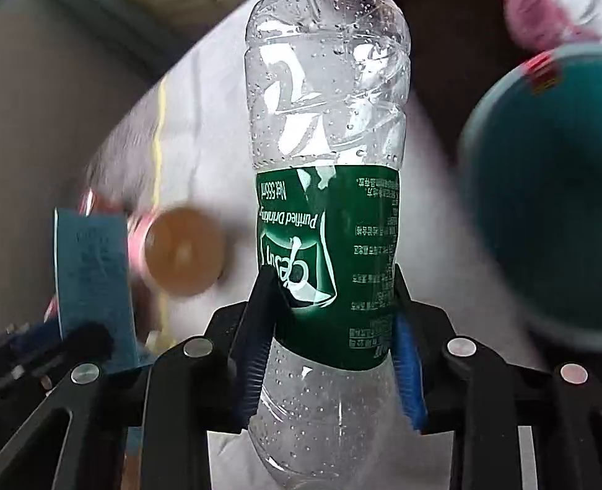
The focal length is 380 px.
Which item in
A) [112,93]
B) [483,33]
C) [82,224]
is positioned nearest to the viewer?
[82,224]

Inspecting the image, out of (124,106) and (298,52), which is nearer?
(298,52)

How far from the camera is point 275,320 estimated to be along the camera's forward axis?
0.11 m

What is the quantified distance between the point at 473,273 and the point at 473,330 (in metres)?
0.03

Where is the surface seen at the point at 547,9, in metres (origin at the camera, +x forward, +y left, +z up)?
(0.400, -0.368, 0.338)

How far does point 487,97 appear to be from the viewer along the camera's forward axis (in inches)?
10.19

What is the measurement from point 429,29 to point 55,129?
3.367 feet

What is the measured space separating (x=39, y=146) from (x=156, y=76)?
55.5 cm

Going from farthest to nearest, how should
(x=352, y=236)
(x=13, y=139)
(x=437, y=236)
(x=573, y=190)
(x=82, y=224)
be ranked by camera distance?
(x=13, y=139) → (x=573, y=190) → (x=437, y=236) → (x=82, y=224) → (x=352, y=236)

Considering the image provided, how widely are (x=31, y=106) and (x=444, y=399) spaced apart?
0.99 meters

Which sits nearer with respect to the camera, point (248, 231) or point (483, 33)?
point (248, 231)

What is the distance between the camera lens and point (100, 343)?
157 millimetres

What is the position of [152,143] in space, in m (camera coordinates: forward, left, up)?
(0.449, 0.191, 0.123)

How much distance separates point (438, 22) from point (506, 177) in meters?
0.82

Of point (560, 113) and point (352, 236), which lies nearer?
point (352, 236)

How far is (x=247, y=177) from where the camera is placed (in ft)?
1.04

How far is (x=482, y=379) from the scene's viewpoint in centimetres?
6.5

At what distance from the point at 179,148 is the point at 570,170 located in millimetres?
417

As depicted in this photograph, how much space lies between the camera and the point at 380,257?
0.10m

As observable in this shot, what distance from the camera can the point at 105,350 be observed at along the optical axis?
0.521 ft

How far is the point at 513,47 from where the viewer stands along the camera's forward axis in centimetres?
72.7

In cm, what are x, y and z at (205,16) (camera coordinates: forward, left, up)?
(98.3, 30.7, 67.7)

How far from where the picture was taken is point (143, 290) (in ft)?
1.21
